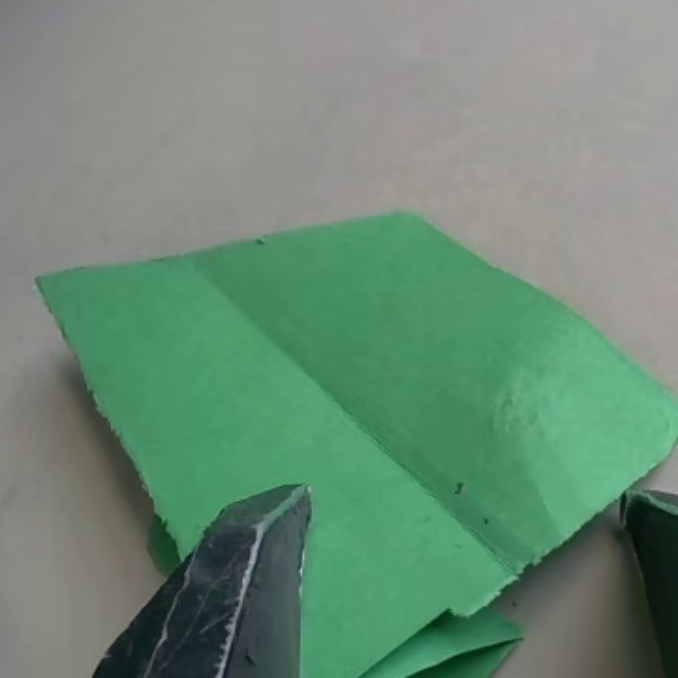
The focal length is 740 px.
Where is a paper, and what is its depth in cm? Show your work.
Location: (357, 361)
Edge pixels: (170, 533), (513, 278)
Apparent size = √((513 − 170)² + (533 − 278)²) = 427 px
True size ≈ 7.2 cm
Distance = focal length × true size ÷ apparent size = 740 × 7.2 ÷ 427 = 12.5 cm
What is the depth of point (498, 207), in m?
0.155
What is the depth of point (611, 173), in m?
0.144
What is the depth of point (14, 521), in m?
0.176
